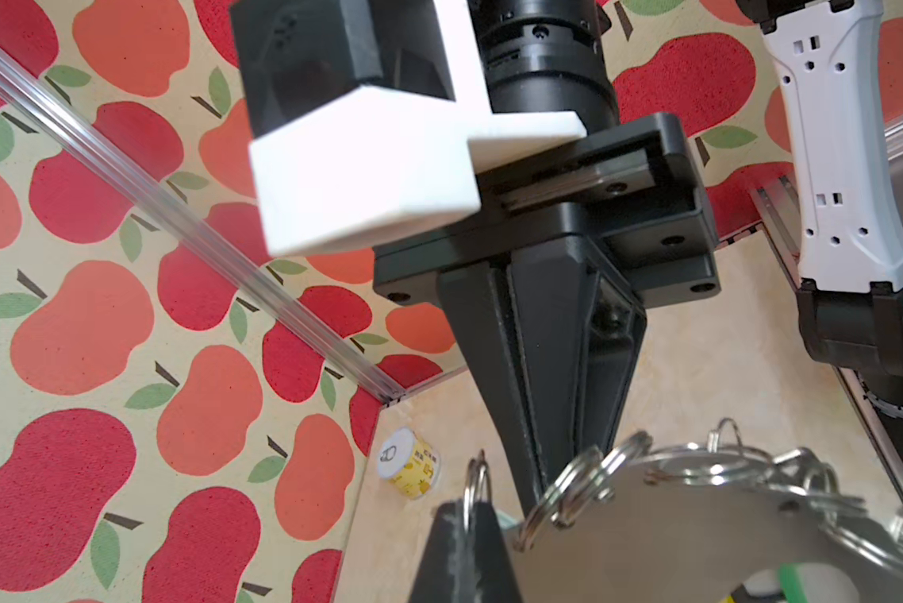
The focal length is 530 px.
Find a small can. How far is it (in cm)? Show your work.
Location: (409, 461)
Edges: (385, 444), (432, 484)
Span in pixels = sqrt((432 - 385)**2 + (484 - 444)**2) = 62 px
Actual span ~ 9.0 cm
Depth = focal length * actual span / span in pixels = 530 * 9.0 / 62 = 76.9 cm
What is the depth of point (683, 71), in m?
0.648
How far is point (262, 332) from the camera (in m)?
0.926
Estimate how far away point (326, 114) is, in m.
0.080
